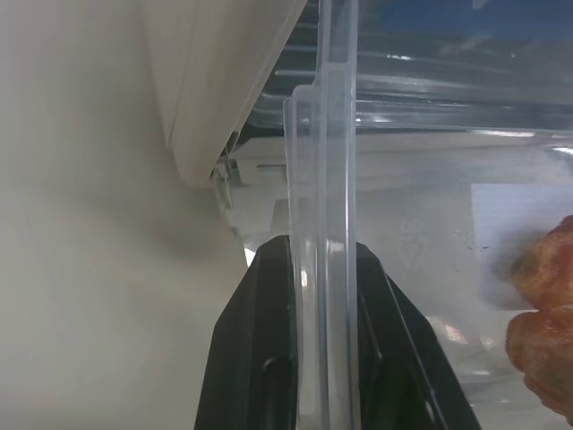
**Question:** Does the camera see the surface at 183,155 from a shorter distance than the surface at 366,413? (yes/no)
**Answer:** no

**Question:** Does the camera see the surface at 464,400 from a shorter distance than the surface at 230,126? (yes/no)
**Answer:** yes

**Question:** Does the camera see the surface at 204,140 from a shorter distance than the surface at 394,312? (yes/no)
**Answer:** no

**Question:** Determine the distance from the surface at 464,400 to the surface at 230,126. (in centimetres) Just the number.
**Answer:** 8.6

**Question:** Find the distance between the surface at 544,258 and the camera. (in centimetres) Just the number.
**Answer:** 13.2

